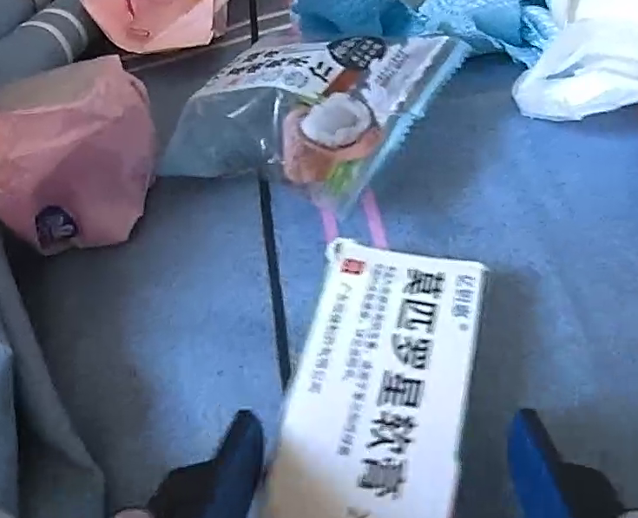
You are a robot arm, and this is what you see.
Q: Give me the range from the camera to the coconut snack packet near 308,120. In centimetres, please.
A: 14.5 centimetres
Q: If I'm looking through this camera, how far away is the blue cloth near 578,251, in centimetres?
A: 15.2 centimetres
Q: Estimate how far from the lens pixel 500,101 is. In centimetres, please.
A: 19.2 centimetres
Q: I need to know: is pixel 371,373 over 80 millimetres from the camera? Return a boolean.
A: true
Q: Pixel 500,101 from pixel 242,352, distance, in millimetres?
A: 134 millimetres
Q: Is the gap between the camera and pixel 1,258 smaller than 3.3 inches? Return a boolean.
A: false
